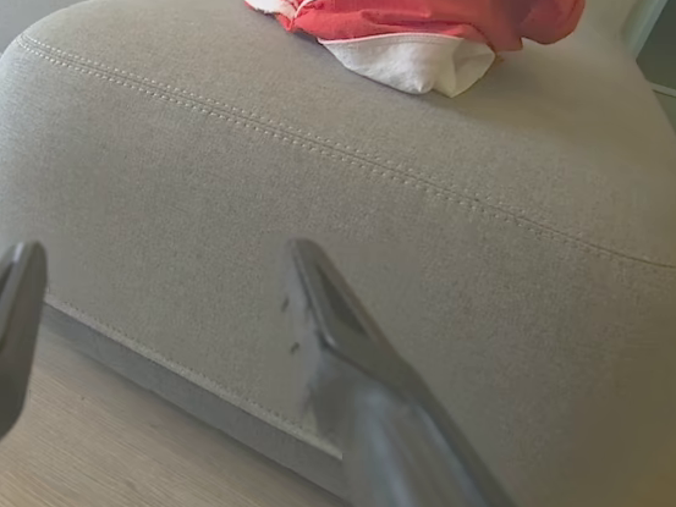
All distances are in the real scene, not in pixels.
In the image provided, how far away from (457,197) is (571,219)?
2.54 inches

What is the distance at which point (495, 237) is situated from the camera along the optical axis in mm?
393

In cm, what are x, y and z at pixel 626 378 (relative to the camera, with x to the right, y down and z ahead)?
(16.4, 7.1, 40.9)

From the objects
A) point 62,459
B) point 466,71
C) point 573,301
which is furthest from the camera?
point 62,459

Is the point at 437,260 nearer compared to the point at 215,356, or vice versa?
the point at 437,260

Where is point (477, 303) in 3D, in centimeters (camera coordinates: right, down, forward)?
(8.1, 2.9, 40.0)

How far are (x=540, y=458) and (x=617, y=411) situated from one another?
0.055 metres

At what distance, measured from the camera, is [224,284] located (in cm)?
44.1

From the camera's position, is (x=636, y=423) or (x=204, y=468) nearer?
(x=636, y=423)

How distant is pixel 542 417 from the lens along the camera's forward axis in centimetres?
41.8

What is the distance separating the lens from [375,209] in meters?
0.398

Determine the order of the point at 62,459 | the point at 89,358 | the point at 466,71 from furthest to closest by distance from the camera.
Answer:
the point at 89,358
the point at 62,459
the point at 466,71

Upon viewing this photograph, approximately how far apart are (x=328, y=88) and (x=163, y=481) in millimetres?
378

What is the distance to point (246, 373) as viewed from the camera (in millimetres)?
474

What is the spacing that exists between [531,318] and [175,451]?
1.159ft

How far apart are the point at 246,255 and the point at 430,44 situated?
0.635ft

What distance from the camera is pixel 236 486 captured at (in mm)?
568

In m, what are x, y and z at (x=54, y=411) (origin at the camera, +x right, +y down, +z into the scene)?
(-0.274, 0.159, 0.557)

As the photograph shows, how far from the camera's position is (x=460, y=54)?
44.4 centimetres

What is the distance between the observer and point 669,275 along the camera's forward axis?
0.401 meters

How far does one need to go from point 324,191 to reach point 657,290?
197 mm

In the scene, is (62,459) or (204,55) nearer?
(204,55)

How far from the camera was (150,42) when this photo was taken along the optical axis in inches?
17.05
